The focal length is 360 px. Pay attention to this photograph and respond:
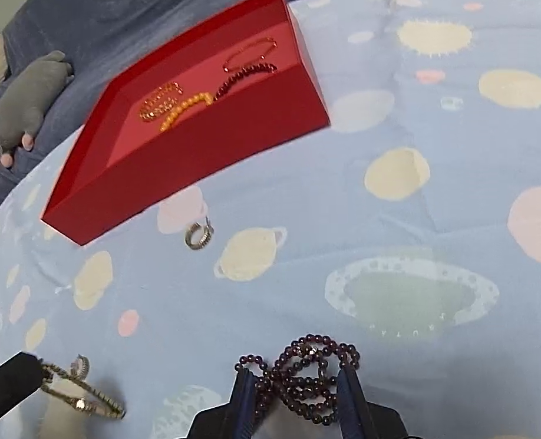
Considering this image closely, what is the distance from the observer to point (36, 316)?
28.3 cm

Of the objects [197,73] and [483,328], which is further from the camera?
[197,73]

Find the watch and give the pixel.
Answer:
(82, 395)

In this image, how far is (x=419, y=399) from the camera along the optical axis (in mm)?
113

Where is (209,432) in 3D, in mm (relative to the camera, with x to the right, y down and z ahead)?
(-16, 53, 80)

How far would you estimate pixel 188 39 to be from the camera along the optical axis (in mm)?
395

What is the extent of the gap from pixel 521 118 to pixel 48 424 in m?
0.367

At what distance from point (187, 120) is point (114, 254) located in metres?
0.120

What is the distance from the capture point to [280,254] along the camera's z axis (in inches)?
7.26

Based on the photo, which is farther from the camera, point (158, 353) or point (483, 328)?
point (158, 353)

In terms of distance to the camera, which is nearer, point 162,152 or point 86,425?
point 86,425

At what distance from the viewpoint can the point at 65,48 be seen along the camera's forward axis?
4.096ft

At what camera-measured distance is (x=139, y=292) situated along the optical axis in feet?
0.731

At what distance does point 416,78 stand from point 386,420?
0.709 feet

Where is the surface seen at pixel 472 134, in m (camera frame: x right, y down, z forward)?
(0.107, -0.051, 0.174)

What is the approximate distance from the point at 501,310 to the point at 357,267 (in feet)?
0.217

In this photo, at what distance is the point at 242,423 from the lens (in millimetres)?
87

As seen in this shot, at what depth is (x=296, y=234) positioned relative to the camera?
187 mm
